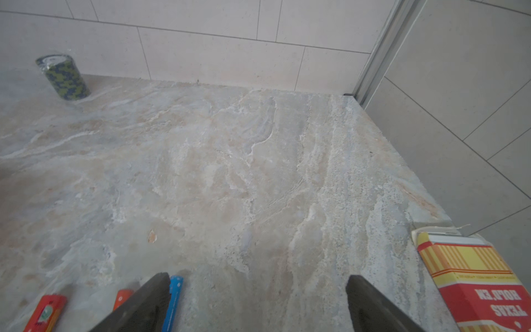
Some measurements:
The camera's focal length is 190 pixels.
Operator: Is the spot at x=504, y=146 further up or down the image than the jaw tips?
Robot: In the image, the spot at x=504, y=146 appears further up.
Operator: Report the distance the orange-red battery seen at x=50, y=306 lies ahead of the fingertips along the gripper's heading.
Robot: The along-axis distance from the fingertips to the orange-red battery seen at x=50, y=306 works out to 0.014 meters.
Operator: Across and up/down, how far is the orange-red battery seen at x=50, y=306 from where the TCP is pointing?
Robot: Aiming the tool tip at the orange-red battery seen at x=50, y=306 without moving forward requires 0.145 meters left and 0.045 meters down.
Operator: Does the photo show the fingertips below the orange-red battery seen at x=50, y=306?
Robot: No.
